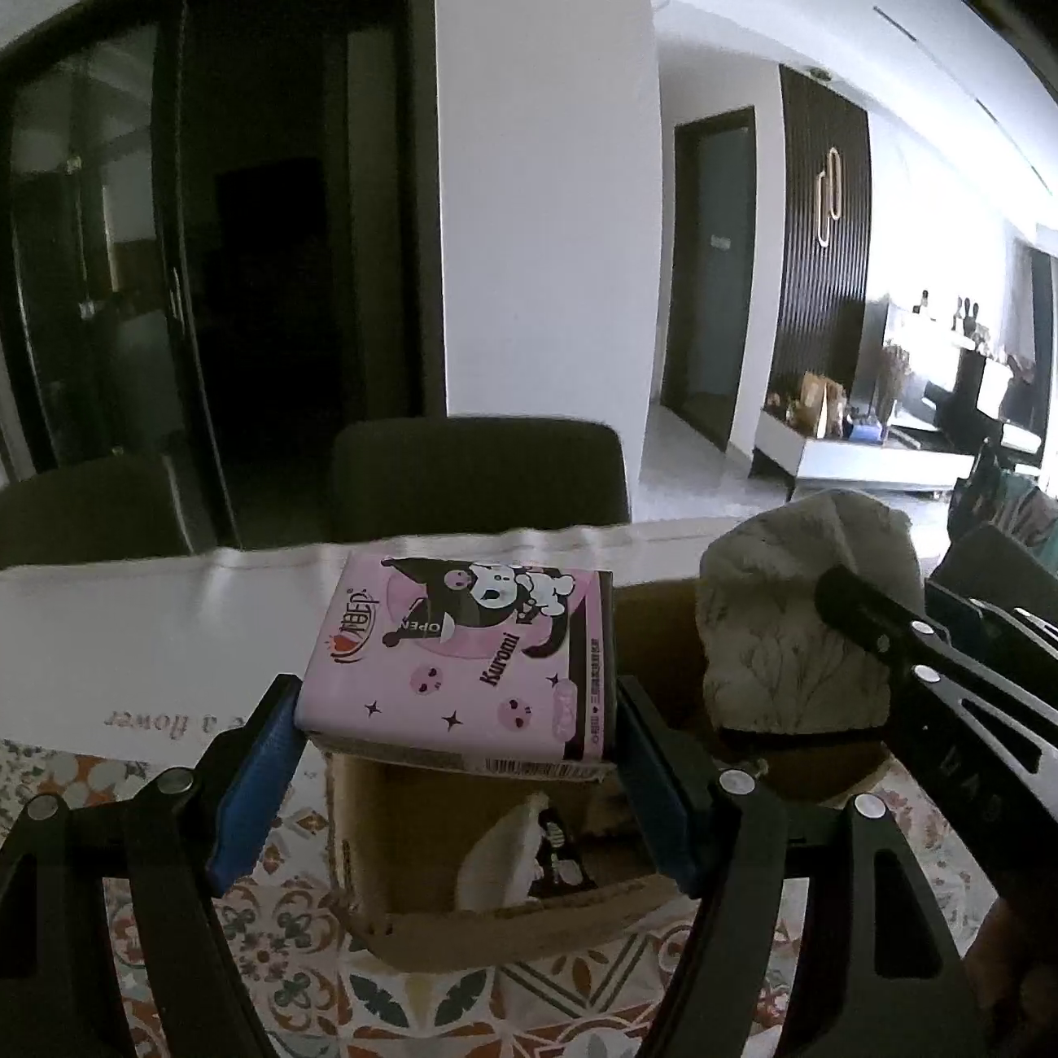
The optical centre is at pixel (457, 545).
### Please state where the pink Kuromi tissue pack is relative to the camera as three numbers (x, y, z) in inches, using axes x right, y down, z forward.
(0.1, 0.8, 4.3)

